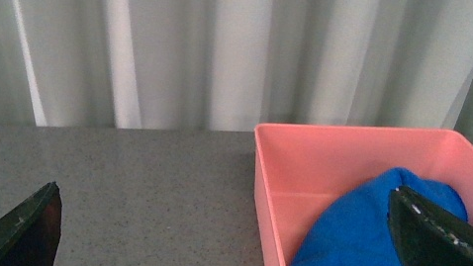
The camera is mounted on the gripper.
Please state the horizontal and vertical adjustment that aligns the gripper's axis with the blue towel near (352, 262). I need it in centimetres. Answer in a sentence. Aligning the claw with the blue towel near (352, 262) in the gripper's frame takes 15.0 centimetres right and 24.3 centimetres down.
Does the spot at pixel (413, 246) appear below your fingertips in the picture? Yes.
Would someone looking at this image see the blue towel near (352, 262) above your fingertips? No.
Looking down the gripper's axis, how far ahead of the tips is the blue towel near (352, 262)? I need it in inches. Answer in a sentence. In the gripper's forward direction, the gap from the tips to the blue towel near (352, 262) measures 6.8 inches.
